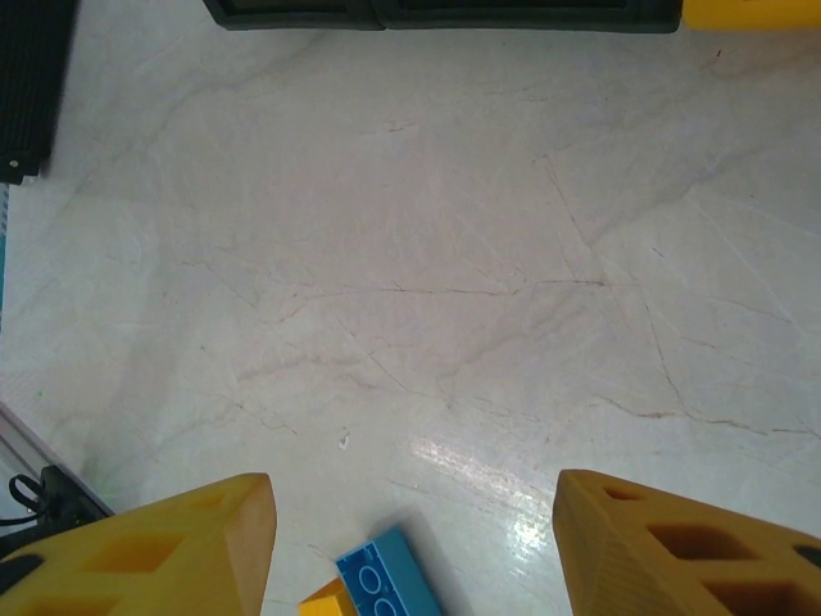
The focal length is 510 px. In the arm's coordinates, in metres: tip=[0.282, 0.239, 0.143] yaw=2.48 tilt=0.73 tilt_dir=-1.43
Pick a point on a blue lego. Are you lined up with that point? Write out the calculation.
Blue lego: at (385, 578)
Going straight down, the gripper lands at: (590, 400)
Error right in the picture ~ -0.092 m
Error up in the picture ~ -0.090 m
Picture right, in the arm's axes = (cos(yaw), sin(yaw)) = (cos(2.48), sin(2.48)) = (-0.789, 0.614)
Picture up, in the arm's axes = (-sin(yaw), cos(yaw)) = (-0.614, -0.789)
Move = error right * picture right + error up * picture up = -0.092 * (-0.789, 0.614) + (-0.090) * (-0.614, -0.789) = (0.128, 0.015) m
New position = tip + move = (0.282, 0.239) + (0.128, 0.015) = (0.410, 0.254) m
Length of the move = sqrt(0.128**2 + 0.015**2) = 0.129 m
Lined up (within 0.02 m)? 0.129 >= 0.02, so no
